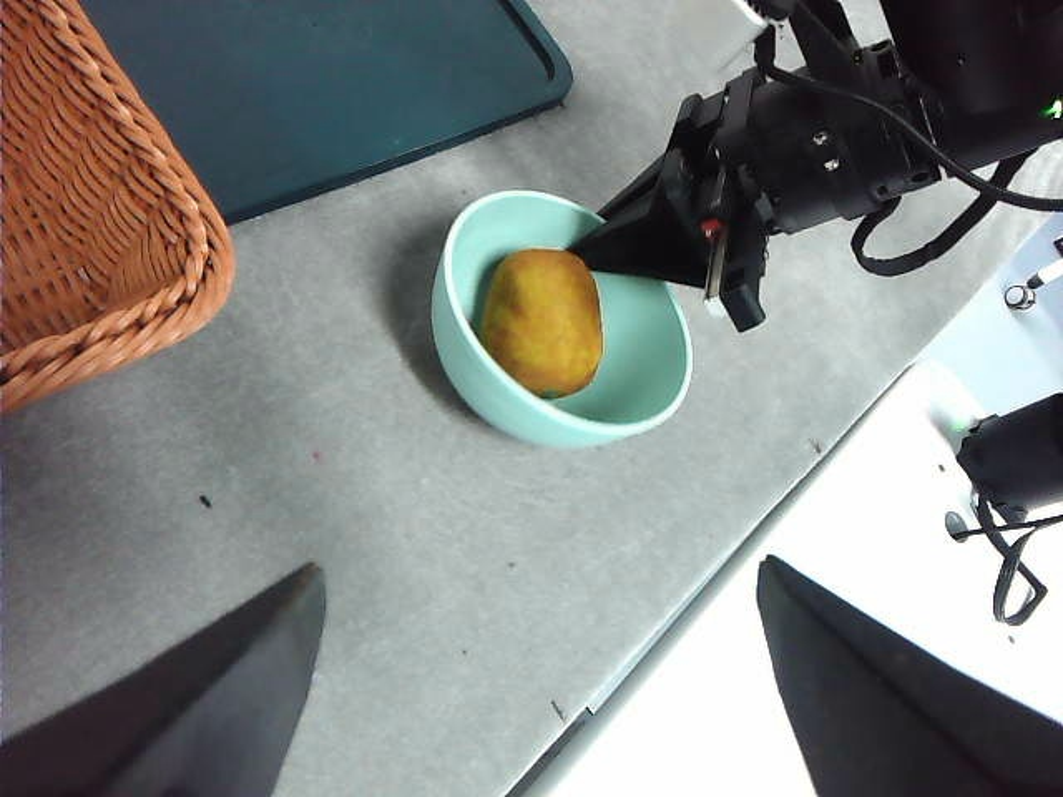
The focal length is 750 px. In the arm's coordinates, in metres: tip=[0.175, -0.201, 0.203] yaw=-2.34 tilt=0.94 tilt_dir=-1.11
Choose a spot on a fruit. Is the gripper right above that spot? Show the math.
Fruit: at (543, 321)
Spot straight below the gripper: (337, 712)
Gap right in the image ≈ 0.058 m
Gap up in the image ≈ 0.149 m
Image right, in the arm's axes = (cos(yaw), sin(yaw)) = (cos(-2.34), sin(-2.34)) = (-0.696, -0.718)
Image up, in the arm's axes = (-sin(yaw), cos(yaw)) = (0.718, -0.696)
Move = gap right · image right + gap up · image up = 0.058 · (-0.696, -0.718) + 0.149 · (0.718, -0.696) = (0.067, -0.145) m
New position = tip + move = (0.175, -0.201) + (0.067, -0.145) = (0.242, -0.346) m
Distance to move = √(0.067² + (-0.145)²) = 0.160 m
Lined up (within 0.02 m)? 0.160 ≥ 0.02, so no
